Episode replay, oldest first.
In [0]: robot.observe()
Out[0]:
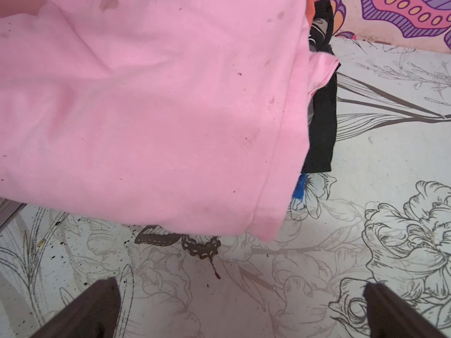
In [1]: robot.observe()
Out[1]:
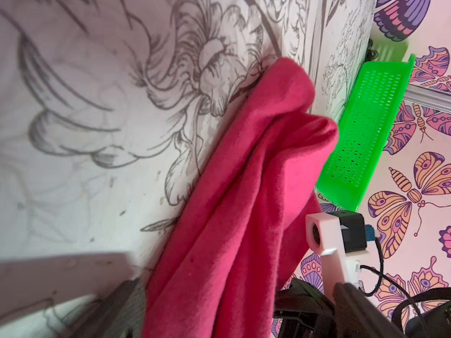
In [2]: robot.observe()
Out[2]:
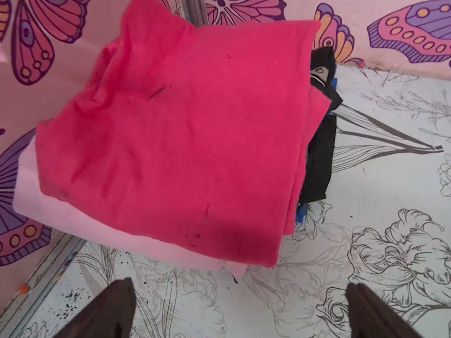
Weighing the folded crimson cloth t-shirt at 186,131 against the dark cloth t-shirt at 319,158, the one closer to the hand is the folded crimson cloth t-shirt.
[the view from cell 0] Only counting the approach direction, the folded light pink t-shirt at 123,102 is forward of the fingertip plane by 3.7 inches.
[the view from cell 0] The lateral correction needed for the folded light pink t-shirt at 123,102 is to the left.
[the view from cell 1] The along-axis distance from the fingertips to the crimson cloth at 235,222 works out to 1.0 inches.
